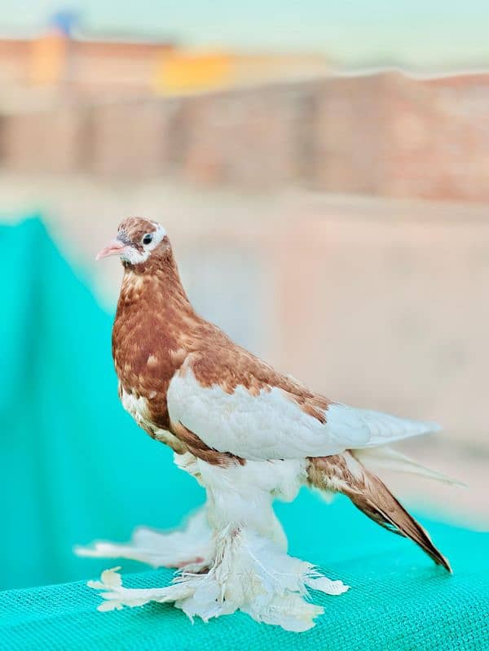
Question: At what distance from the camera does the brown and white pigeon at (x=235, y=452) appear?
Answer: 966 mm

